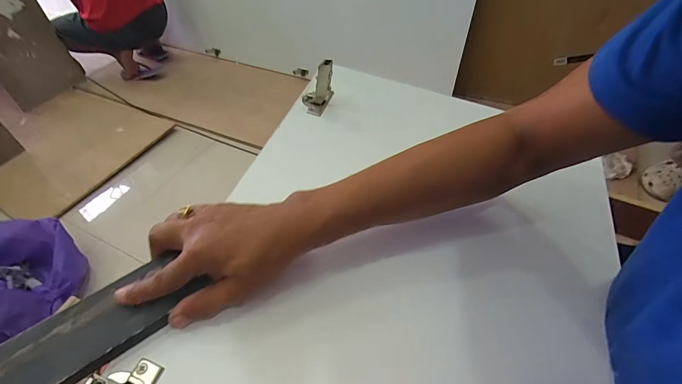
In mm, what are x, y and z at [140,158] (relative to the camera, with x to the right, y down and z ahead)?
(-789, -130, 1320)

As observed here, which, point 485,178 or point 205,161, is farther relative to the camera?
point 205,161

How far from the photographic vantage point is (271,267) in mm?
301

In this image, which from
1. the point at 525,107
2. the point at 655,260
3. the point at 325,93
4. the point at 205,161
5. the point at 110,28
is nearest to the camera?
the point at 655,260

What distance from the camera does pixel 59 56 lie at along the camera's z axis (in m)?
1.611

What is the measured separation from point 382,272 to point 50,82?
200.4 cm

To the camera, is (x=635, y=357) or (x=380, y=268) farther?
(x=380, y=268)

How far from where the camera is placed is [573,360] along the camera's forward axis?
1.057 feet

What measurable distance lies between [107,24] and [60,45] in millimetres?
351

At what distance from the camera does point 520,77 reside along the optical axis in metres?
1.223

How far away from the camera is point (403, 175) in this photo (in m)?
0.328

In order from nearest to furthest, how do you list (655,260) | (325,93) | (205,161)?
(655,260) → (325,93) → (205,161)

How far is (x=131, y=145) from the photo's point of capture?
1.330 m

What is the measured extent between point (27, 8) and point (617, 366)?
2.187 metres

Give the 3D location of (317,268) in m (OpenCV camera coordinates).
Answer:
(-0.025, 0.078, 0.353)

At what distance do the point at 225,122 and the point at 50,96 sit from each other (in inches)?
38.29

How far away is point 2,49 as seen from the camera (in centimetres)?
141.0

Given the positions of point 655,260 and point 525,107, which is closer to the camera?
point 655,260

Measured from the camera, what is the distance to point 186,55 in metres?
1.884

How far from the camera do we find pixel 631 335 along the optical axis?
0.915ft

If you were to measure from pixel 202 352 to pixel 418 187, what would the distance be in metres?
0.244

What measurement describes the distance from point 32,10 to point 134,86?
493 millimetres

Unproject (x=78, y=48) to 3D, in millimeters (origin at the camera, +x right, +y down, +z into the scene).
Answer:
(-1296, -710, 1633)
